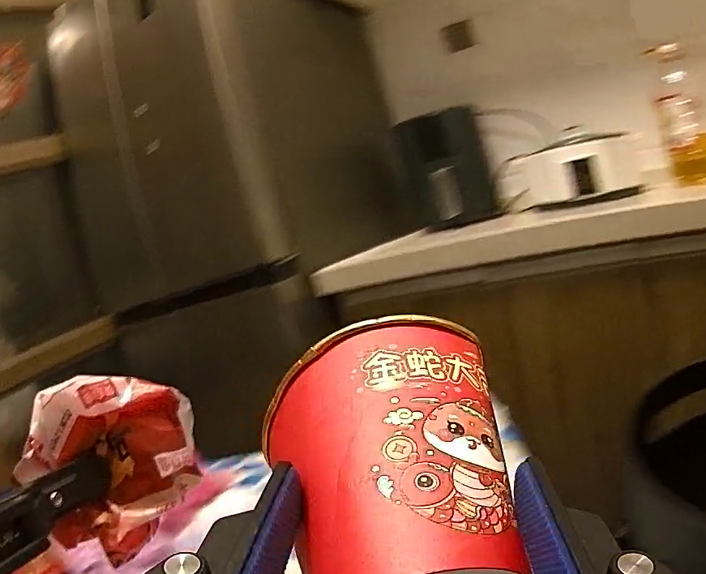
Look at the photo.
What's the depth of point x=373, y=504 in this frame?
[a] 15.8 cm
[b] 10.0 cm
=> [b] 10.0 cm
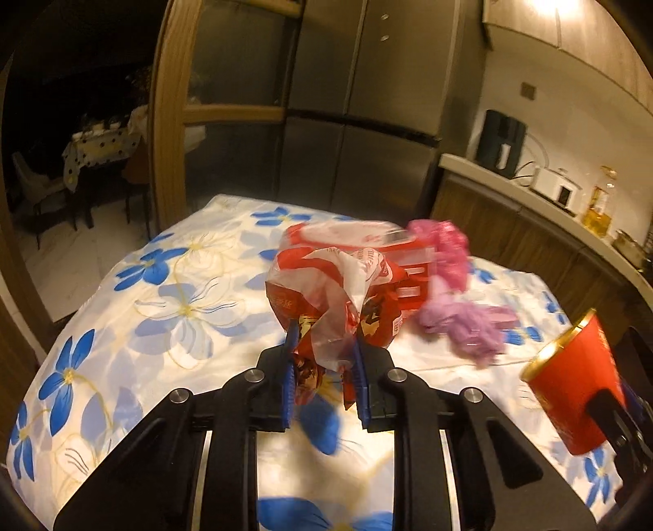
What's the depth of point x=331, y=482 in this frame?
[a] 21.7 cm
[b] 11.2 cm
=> [b] 11.2 cm
